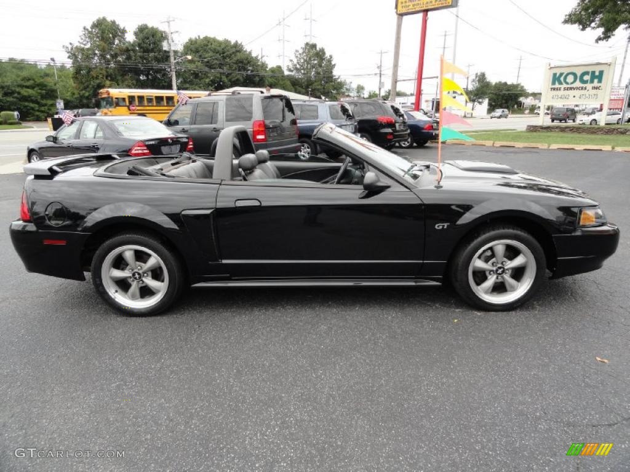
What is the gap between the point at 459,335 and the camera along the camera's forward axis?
300 cm

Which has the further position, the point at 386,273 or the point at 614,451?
the point at 386,273

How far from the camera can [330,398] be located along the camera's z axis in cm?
238

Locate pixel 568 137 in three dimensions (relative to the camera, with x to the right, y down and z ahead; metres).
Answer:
(11.28, -4.37, 18.75)

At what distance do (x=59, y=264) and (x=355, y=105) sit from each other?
1281 centimetres

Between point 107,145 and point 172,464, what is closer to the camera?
point 172,464

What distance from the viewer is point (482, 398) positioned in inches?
92.7

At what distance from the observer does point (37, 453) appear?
6.67ft

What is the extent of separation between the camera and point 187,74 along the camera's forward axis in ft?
195

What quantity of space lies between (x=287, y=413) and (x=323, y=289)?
1.38m

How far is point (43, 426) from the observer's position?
2207 mm

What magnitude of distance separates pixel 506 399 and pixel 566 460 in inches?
17.4

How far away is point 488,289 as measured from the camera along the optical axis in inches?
129

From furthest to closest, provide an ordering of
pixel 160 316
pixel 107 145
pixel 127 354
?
1. pixel 107 145
2. pixel 160 316
3. pixel 127 354

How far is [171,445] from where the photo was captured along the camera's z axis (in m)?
2.06

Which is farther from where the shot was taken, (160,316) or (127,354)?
(160,316)

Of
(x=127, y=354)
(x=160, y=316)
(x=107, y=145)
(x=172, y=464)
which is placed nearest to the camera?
(x=172, y=464)

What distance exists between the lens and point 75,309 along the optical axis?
355cm

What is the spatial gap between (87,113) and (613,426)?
4131 centimetres

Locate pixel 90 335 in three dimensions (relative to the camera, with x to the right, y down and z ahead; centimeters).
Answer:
(-167, 74, 312)

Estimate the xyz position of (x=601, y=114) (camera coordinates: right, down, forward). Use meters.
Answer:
(17.38, -7.37, 25.53)

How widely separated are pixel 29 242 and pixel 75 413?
168 cm

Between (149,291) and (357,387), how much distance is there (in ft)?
6.27
